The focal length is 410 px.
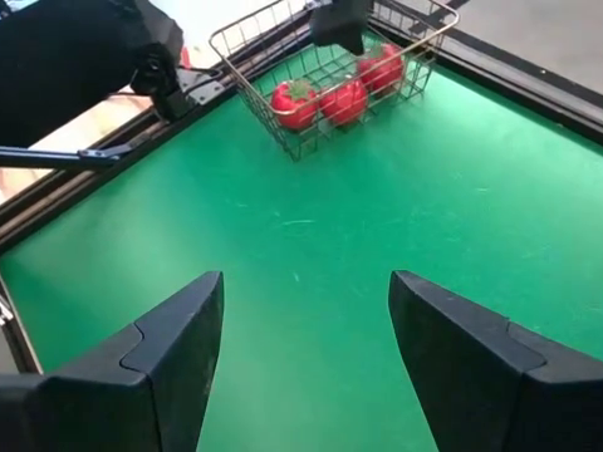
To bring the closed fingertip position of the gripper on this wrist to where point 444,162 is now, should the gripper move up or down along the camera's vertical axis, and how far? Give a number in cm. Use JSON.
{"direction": "up", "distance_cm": 10.6}

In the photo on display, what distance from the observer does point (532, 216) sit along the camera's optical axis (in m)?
0.52

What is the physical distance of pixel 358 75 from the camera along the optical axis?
58.4 cm

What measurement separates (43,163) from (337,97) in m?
0.42

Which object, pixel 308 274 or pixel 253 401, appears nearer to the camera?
pixel 253 401

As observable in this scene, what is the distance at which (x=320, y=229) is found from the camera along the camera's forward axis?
0.54 meters

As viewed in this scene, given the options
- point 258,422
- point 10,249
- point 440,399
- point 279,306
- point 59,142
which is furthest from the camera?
point 59,142

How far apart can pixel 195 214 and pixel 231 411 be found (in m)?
0.27

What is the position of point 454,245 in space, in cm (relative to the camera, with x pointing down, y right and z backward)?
(2.4, 18.6, -50.9)

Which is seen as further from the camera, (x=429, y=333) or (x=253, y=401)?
(x=253, y=401)

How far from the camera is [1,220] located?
600 millimetres

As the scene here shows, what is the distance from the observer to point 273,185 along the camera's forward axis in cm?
58.9

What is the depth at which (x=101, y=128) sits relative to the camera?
0.70 m

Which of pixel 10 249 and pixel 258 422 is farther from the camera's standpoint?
pixel 10 249

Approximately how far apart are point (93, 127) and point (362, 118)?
47.0cm

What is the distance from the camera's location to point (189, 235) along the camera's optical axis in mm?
560

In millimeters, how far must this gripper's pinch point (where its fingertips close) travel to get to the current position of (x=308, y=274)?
402

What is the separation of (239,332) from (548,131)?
19.73 inches

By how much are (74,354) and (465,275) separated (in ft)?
1.58

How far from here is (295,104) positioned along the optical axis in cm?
59.2

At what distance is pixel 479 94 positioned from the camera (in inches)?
25.02

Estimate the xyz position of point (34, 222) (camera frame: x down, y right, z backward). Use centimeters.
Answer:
(-0.5, -40.3, -59.1)

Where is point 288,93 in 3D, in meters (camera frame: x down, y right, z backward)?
(-0.195, -0.020, -0.601)

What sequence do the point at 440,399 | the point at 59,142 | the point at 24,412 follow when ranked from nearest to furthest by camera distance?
the point at 24,412, the point at 440,399, the point at 59,142

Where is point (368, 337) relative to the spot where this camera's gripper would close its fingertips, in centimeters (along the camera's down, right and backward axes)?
(10.6, 7.0, -35.3)

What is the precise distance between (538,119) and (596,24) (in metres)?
1.78

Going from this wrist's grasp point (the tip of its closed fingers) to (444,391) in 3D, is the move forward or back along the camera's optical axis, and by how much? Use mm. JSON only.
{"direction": "back", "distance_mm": 26}
